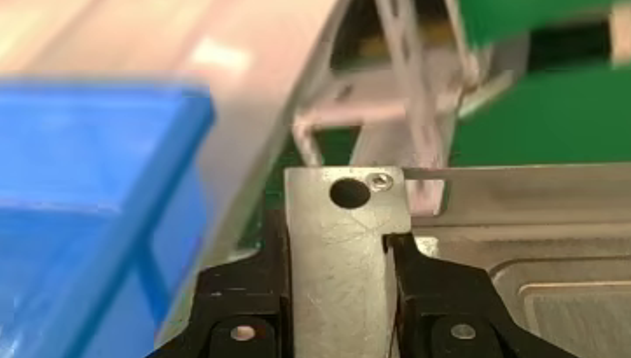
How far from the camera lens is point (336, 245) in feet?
0.483

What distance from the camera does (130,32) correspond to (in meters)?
0.568

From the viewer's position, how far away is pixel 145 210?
0.283 m

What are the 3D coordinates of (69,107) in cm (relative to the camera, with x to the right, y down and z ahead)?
(-11.6, -3.3, 35.3)

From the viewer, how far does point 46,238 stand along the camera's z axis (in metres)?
0.378

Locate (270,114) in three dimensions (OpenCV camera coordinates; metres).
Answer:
(-0.025, -0.035, 0.416)

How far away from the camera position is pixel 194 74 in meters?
0.480

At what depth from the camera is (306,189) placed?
157 millimetres

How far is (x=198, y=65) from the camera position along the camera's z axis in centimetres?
48.8

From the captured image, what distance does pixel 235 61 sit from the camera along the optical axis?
475 mm

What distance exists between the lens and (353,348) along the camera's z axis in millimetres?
133
